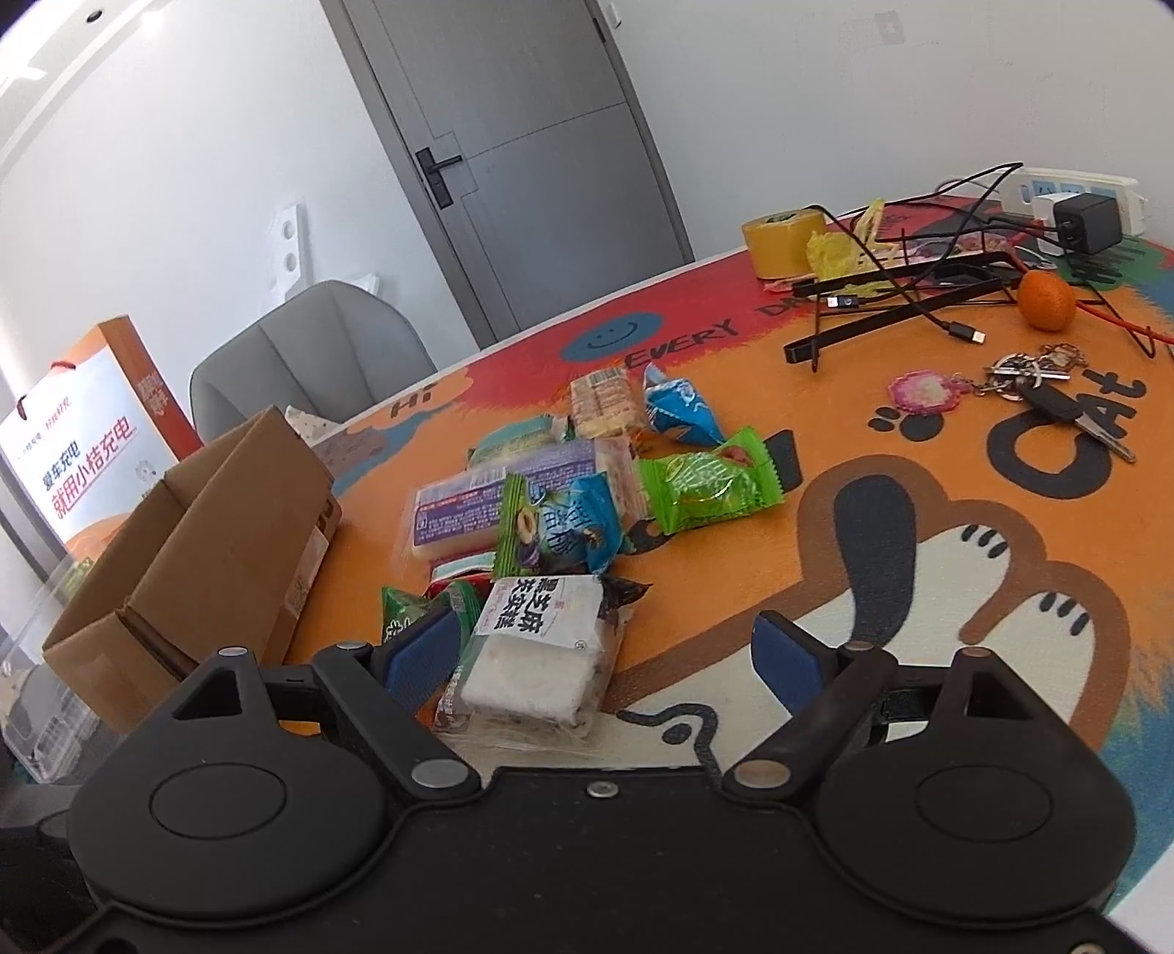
1. real length of the green packet at [703, 488] in mm? Roughly is fine.
roughly 56 millimeters
2. How wide is the green packet at [703, 488], for grasping purposes in mm? Roughly is fine.
roughly 31 millimeters
3. From the camera's point of view, which is nearer: the tape roll or the green packet at [703, 488]?
the green packet
4. How far into the scene is the box at [218, 558], counting from the camera in mm? Roughly is fine.
roughly 230 millimeters
